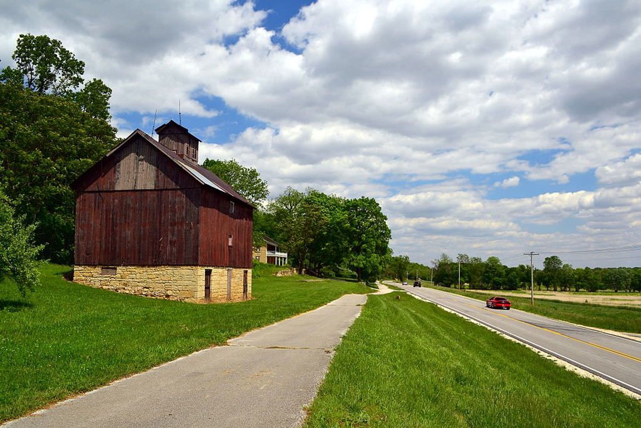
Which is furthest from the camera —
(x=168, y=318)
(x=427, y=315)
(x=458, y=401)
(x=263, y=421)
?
(x=427, y=315)

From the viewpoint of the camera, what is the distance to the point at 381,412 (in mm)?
7789

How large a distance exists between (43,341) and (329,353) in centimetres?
751

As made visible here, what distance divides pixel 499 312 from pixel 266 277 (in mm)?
30823

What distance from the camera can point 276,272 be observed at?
69.8 metres

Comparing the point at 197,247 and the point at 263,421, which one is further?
the point at 197,247

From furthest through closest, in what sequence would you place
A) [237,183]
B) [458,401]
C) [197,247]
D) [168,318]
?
[237,183] > [197,247] > [168,318] > [458,401]

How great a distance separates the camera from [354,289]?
59.6 meters

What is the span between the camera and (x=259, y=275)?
214 ft

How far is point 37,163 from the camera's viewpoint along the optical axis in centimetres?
3828

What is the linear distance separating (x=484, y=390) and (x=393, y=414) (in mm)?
4918

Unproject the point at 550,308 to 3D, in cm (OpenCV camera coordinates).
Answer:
(2806, 1157, 5828)

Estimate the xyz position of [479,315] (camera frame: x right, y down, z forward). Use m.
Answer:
(14.10, 9.01, 42.16)

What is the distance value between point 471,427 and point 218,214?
2469cm

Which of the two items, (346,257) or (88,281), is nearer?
(88,281)

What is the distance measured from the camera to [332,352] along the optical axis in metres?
12.9

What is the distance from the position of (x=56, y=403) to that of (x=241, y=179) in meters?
61.4

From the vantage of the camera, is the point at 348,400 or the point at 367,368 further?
the point at 367,368

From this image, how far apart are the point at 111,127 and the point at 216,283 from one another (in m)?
24.3

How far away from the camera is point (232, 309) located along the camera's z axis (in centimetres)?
2453

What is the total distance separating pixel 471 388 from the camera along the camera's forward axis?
37.9ft

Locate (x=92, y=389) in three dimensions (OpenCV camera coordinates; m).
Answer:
(-4.12, 3.17, 8.60)

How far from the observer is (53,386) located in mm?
8484
